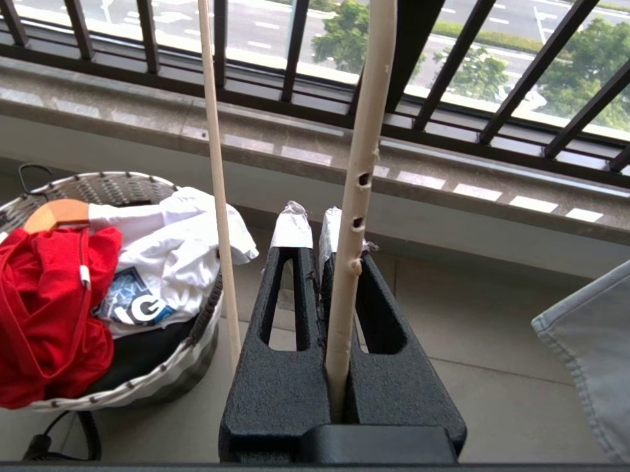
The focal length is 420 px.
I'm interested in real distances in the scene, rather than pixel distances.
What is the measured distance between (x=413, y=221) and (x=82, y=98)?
0.692 metres

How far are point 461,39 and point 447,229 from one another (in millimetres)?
385

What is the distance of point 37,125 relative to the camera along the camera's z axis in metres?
0.781

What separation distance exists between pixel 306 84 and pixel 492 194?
0.402 m

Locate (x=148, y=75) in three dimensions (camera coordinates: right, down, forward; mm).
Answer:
(-301, -291, 750)

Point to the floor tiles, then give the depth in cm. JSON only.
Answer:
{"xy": [487, 394], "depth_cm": 90.0}

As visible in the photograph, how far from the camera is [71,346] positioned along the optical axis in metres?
0.453

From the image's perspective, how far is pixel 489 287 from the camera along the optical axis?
1027 millimetres

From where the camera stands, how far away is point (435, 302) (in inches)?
38.79

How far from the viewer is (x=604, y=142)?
85.3cm

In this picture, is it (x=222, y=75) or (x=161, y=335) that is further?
(x=222, y=75)

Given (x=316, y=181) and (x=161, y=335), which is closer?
(x=161, y=335)

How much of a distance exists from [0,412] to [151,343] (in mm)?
454

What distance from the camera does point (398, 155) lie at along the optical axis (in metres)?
0.830

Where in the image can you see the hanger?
(58, 214)

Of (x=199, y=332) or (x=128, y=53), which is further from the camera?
(x=128, y=53)

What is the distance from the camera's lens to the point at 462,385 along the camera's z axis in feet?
2.960

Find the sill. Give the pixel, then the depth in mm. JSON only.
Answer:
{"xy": [447, 183], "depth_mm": 816}

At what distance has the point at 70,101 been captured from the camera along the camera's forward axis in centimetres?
76.0

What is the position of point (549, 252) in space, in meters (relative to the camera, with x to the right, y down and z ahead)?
(0.485, 0.035, 0.931)
